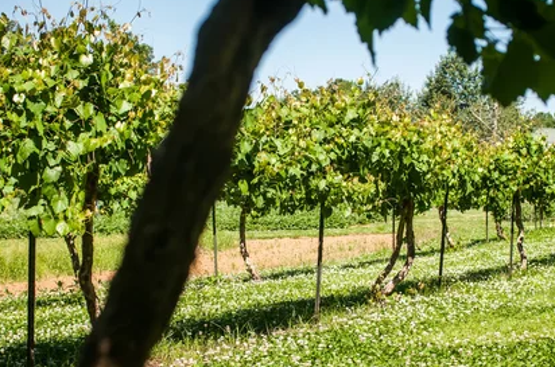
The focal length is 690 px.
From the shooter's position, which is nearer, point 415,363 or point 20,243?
point 415,363

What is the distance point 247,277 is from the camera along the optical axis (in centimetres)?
1925

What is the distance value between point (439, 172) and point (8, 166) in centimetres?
894

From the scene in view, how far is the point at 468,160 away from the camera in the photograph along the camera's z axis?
1770cm

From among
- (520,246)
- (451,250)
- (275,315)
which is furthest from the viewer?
(451,250)

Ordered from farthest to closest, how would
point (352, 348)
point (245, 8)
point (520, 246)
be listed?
point (520, 246) > point (352, 348) > point (245, 8)

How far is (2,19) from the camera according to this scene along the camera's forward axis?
24.4 feet

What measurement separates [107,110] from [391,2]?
21.9ft

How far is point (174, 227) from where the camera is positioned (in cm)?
106

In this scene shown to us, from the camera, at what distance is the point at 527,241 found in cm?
3122

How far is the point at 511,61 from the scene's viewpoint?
1.53m

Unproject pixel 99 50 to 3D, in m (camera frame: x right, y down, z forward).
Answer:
(-2.01, -1.50, 7.92)

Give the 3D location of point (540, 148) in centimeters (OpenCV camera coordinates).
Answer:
(796, -106, 2060)

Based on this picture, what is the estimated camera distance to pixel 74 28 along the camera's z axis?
25.4 feet

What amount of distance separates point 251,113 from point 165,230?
930cm

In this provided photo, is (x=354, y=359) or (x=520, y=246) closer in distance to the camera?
(x=354, y=359)

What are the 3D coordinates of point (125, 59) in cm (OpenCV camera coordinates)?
(-175, -143, 811)

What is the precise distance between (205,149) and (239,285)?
1578 cm

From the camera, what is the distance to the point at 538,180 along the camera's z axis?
68.1 ft

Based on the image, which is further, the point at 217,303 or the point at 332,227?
the point at 332,227

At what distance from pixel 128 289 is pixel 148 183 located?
167mm

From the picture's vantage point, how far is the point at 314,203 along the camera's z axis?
13949mm

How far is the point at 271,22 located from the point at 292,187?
500 inches
